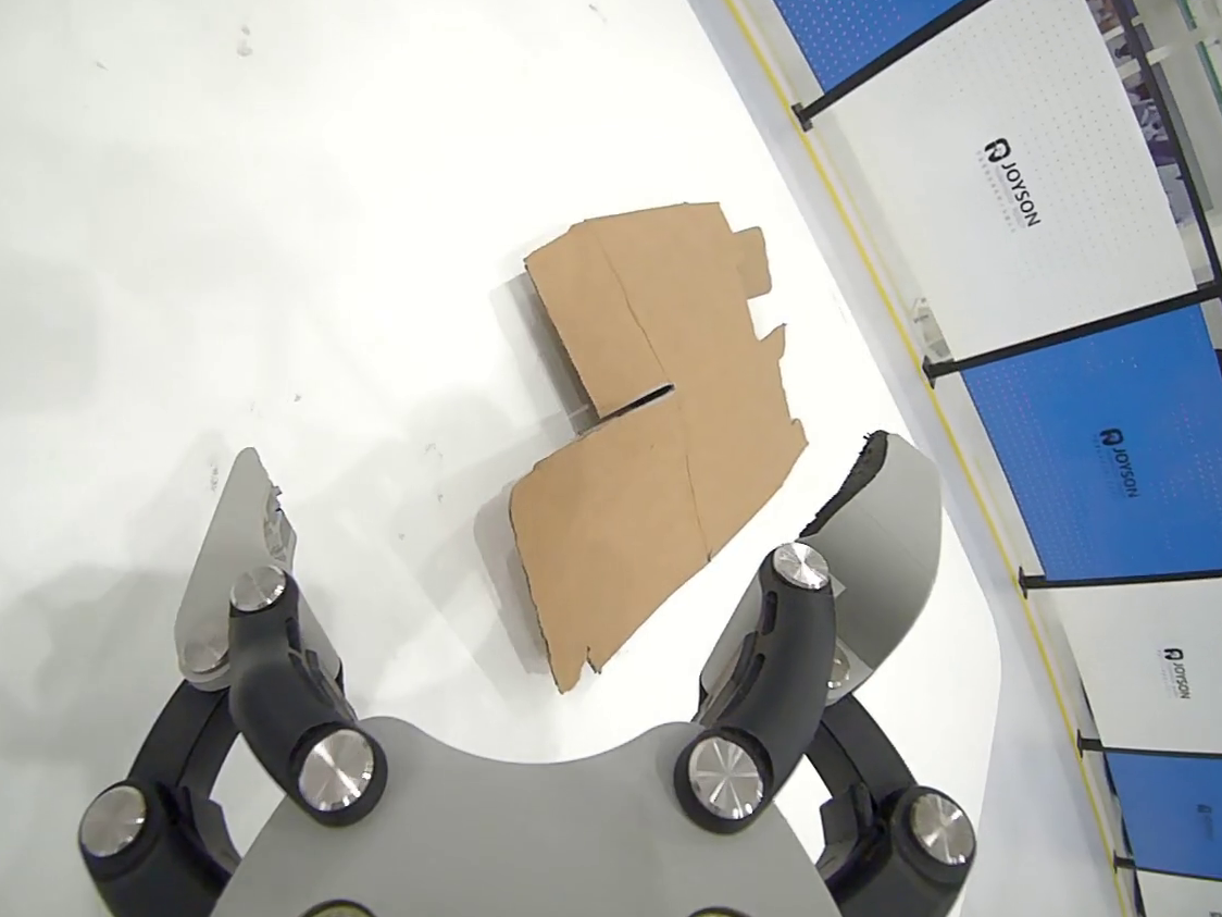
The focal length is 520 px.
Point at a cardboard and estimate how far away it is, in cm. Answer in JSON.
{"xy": [697, 437], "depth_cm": 23.5}
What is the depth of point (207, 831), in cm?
7.2
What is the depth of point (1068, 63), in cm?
178.3
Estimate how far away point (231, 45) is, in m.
0.17
